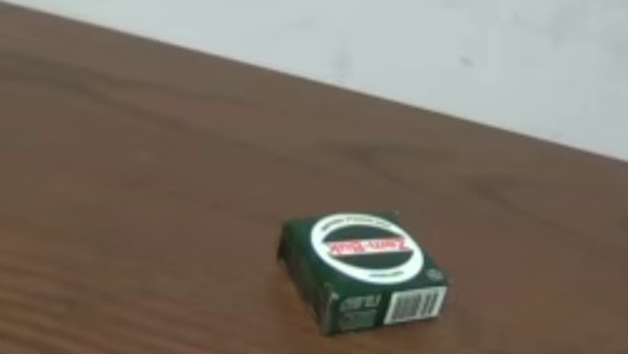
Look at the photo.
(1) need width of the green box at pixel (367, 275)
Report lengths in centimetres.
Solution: 6.7 cm or so.
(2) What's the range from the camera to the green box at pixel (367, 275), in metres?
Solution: 0.375 m from the camera.
